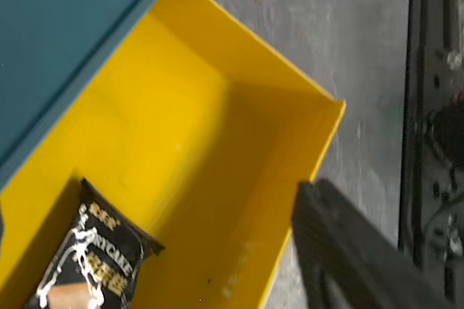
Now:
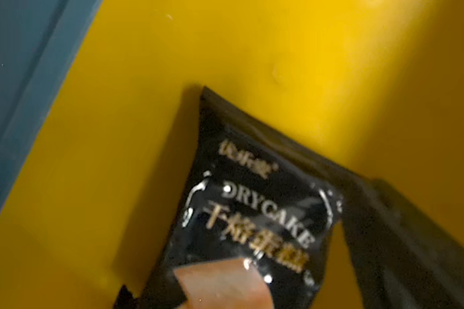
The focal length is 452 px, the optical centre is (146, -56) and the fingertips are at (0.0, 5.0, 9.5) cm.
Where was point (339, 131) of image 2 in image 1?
[150, 217]
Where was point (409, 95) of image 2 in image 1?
[186, 202]
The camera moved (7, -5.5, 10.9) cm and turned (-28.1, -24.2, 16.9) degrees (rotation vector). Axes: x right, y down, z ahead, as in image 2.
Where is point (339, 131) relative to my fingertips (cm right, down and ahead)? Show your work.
Match in image 1: (150, 217)
Lens distortion: small, but non-square pixels can throw off triangulation
Depth by eye: about 13.8 cm
Right of the camera: about 5.9 cm
Down from the camera: about 5.3 cm
From the fingertips = (right, down, depth) - fingertips = (5.9, 5.3, 13.8) - (0.0, 5.0, 9.5) = (5.9, 0.3, 4.3) cm
Between the fingers? no
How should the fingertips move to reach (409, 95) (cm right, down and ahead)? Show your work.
Match in image 1: (186, 202)
Lens distortion: small, but non-square pixels can throw off triangulation
Depth by eye: about 13.4 cm
Right of the camera: about 7.8 cm
Down from the camera: about 4.2 cm
From the fingertips = (right, down, depth) - fingertips = (7.8, 4.2, 13.4) - (0.0, 5.0, 9.5) = (7.8, -0.8, 3.9) cm
Between the fingers? no
